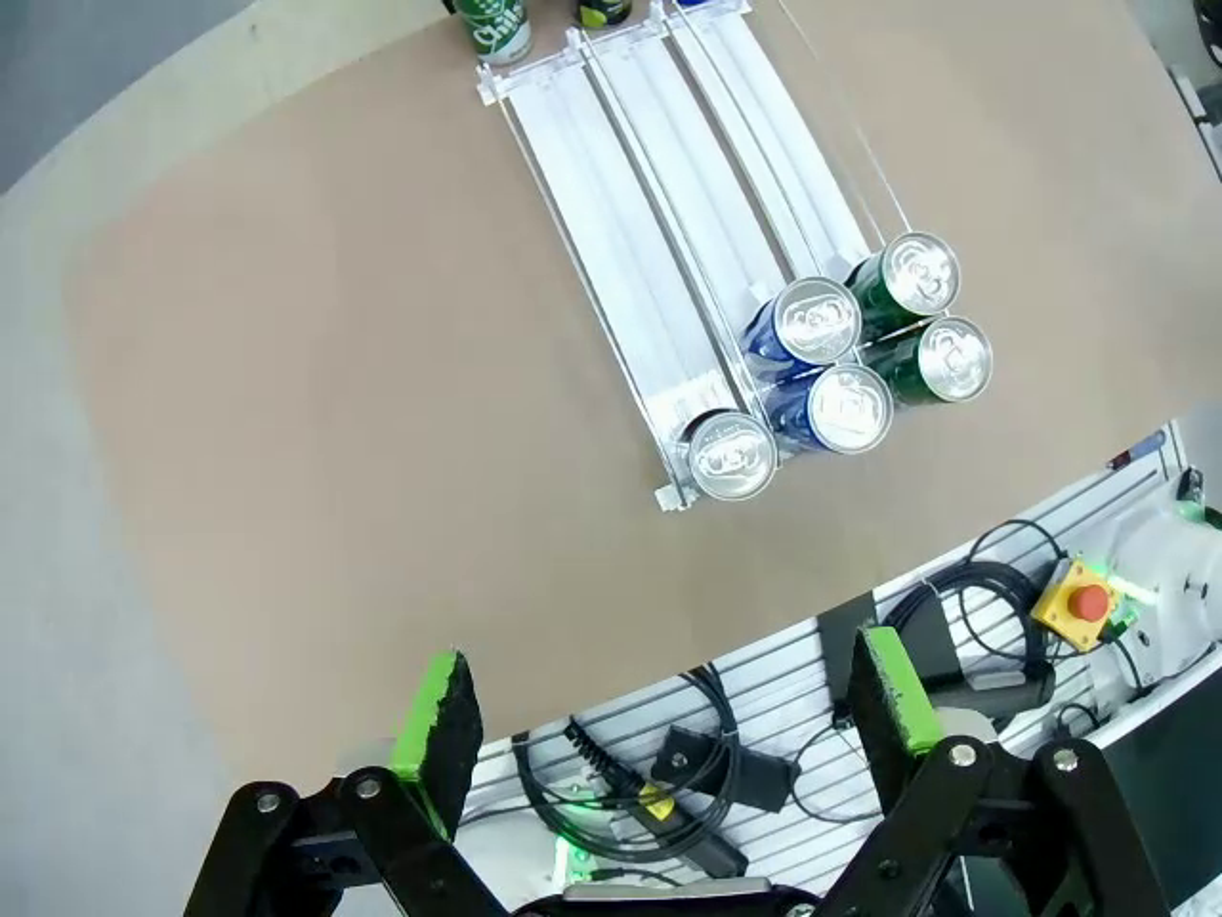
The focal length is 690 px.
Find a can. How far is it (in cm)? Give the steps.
Location: (842, 409)
Endpoints: (829, 367), (829, 449)
Span in pixels = 449 − 367 = 82 px
True span ≈ 4.7 cm
Depth = focal length × true span ÷ span in pixels = 690 × 4.7 ÷ 82 = 39.5 cm
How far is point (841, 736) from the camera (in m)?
0.677
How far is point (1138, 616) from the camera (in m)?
0.599
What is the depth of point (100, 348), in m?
0.538
